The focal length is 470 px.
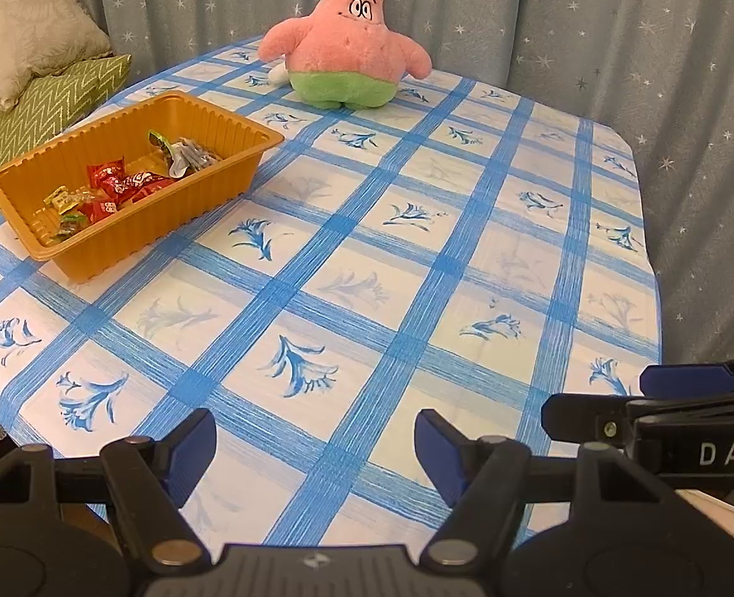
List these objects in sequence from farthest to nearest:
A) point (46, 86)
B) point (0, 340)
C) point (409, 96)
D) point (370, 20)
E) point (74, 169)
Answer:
1. point (46, 86)
2. point (409, 96)
3. point (370, 20)
4. point (74, 169)
5. point (0, 340)

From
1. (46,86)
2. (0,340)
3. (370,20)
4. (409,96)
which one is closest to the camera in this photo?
(0,340)

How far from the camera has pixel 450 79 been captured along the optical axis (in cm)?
82.3

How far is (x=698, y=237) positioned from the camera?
2.889 ft

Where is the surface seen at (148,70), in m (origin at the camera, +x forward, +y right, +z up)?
(1.196, -0.645, 0.698)

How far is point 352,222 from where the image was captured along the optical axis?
479 millimetres

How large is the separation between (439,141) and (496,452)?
0.587 meters

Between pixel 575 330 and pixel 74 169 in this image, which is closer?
pixel 575 330

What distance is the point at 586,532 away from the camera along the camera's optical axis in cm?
6.2

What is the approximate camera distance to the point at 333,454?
0.991 feet

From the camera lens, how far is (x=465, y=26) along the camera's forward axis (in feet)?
2.532

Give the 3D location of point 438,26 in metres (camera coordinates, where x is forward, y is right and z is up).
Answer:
(0.828, 0.155, 0.543)

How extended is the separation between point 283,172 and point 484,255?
0.247 metres

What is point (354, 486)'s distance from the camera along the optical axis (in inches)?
11.33

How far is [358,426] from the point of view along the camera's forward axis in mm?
320

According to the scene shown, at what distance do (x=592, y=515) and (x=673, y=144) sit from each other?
1011 millimetres

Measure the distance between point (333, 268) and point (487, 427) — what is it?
0.648 ft

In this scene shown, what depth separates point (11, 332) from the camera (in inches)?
12.92

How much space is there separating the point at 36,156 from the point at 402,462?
0.492 metres

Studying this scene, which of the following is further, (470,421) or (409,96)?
(409,96)

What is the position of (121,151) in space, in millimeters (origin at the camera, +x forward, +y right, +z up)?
(503, -297, 183)

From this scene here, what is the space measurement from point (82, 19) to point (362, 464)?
1.481 meters

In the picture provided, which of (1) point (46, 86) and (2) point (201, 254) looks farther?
(1) point (46, 86)
